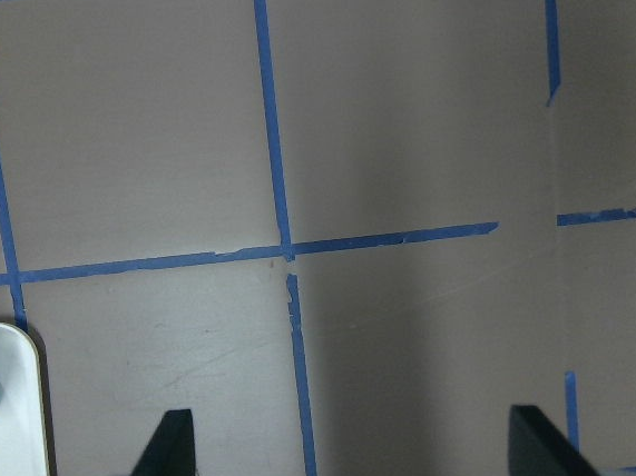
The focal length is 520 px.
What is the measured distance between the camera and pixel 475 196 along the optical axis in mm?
453

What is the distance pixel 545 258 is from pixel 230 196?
283mm

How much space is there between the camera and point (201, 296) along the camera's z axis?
17.88 inches

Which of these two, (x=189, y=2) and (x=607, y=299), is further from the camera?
(x=607, y=299)

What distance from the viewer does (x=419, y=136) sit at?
446 millimetres

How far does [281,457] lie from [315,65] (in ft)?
1.149

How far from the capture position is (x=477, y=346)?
1.531 ft

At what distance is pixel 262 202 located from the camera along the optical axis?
448 mm

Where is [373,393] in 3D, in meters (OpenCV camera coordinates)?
(0.050, 0.140, 0.468)

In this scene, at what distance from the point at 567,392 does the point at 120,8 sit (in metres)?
0.516

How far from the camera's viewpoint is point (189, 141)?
441mm

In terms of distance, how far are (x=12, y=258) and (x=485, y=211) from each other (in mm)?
415

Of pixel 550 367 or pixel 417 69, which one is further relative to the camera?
pixel 550 367

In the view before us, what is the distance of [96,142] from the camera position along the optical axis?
438mm

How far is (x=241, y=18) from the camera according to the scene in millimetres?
432

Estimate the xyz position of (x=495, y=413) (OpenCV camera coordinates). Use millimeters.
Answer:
(161, 159, 473)

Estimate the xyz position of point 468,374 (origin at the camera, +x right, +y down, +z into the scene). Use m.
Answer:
(0.135, 0.123, 0.469)

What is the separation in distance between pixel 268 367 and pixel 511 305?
223 millimetres

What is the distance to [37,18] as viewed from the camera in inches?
16.78

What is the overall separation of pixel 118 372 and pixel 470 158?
36.3cm
